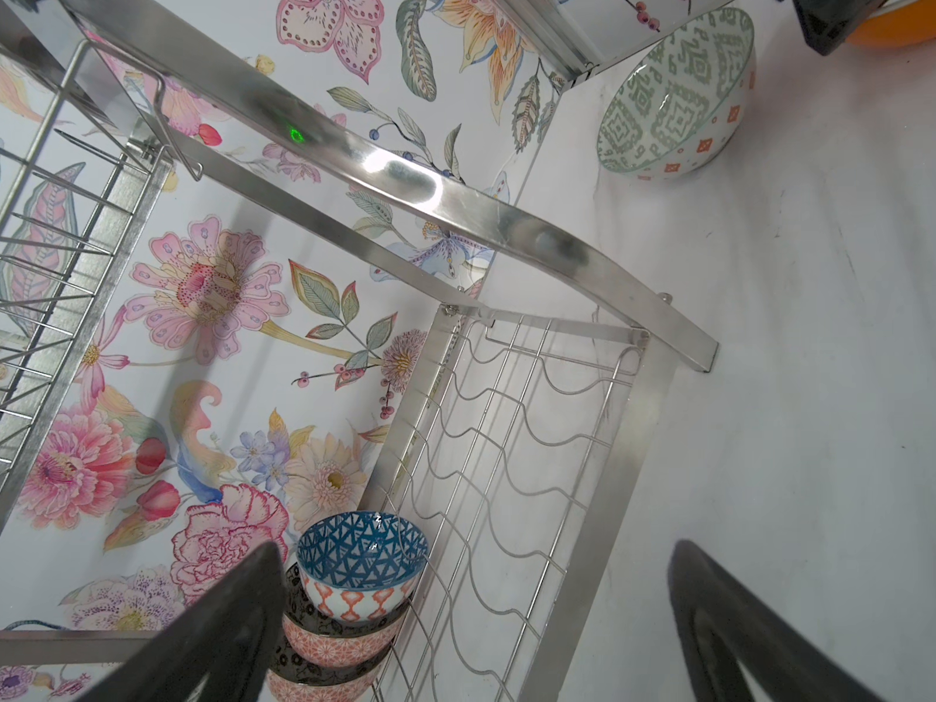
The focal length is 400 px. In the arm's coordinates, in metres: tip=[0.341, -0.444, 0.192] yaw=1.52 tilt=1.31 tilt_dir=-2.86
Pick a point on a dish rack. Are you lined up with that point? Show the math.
Dish rack: pixel (511, 457)
Spot straight below the gripper: (776, 620)
Offset right in the picture: about -0.164 m
Offset up in the picture: about 0.129 m
Picture right, in the arm's axes = (cos(yaw), sin(yaw)) = (cos(1.52), sin(1.52)) = (0.051, 0.999)
Picture up, in the arm's axes = (-sin(yaw), cos(yaw)) = (-0.999, 0.051)
Move = offset right * picture right + offset up * picture up = -0.164 * (0.051, 0.999) + 0.129 * (-0.999, 0.051) = (-0.137, -0.157) m
Target = tip + move = (0.341, -0.444) + (-0.137, -0.157) = (0.204, -0.601) m
Distance to move = sqrt((-0.137)^2 + (-0.157)^2) = 0.208 m
Lined up (within 0.02 m)? 0.208 >= 0.02, so no
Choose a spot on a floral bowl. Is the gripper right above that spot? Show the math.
Floral bowl: pixel (332, 644)
Spot straight below the gripper: (776, 620)
Offset right in the picture: about -0.275 m
Offset up in the picture: about 0.000 m
Picture right, in the arm's axes = (cos(yaw), sin(yaw)) = (cos(1.52), sin(1.52)) = (0.051, 0.999)
Picture up, in the arm's axes = (-sin(yaw), cos(yaw)) = (-0.999, 0.051)
Move = offset right * picture right + offset up * picture up = -0.275 * (0.051, 0.999) + 0.000 * (-0.999, 0.051) = (-0.014, -0.275) m
Target = tip + move = (0.341, -0.444) + (-0.014, -0.275) = (0.327, -0.719) m
Distance to move = sqrt((-0.014)^2 + (-0.275)^2) = 0.275 m
Lined up (within 0.02 m)? 0.275 >= 0.02, so no
